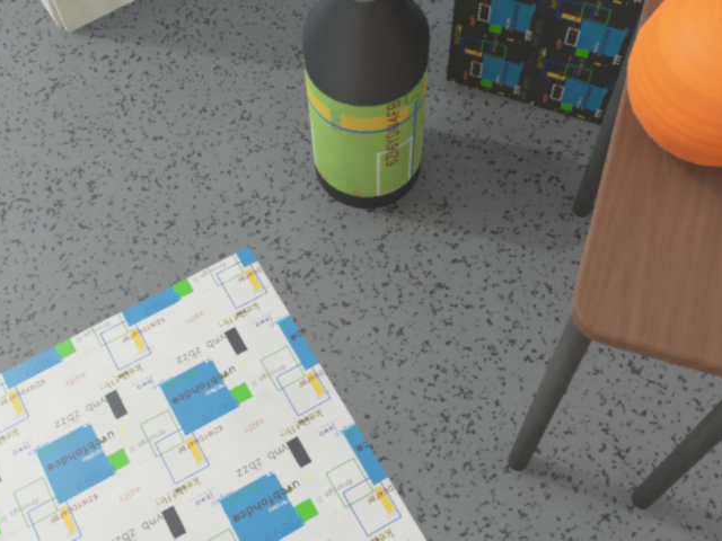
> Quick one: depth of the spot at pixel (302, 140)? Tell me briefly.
Depth: 63.0 cm.
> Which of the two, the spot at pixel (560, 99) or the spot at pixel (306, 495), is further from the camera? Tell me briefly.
Looks like the spot at pixel (560, 99).
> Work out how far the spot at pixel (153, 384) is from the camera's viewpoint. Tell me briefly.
Close to 55.7 cm.
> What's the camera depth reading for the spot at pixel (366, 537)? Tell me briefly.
Close to 51.8 cm.
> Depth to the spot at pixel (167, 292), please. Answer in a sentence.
It's 58.3 cm away.
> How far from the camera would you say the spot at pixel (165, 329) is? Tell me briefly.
About 57.2 cm from the camera.
